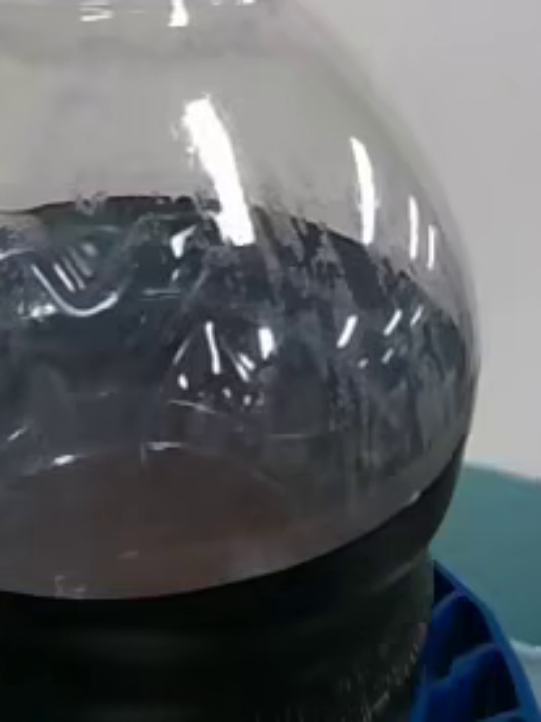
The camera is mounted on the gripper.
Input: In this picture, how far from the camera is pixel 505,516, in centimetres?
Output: 55.4 centimetres.
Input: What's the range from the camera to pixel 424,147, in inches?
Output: 18.9 inches.
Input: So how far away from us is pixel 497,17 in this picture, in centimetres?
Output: 48.6 centimetres.
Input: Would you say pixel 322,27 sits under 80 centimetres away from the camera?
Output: Yes.
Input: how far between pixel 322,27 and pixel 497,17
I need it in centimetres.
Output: 12.8 centimetres.
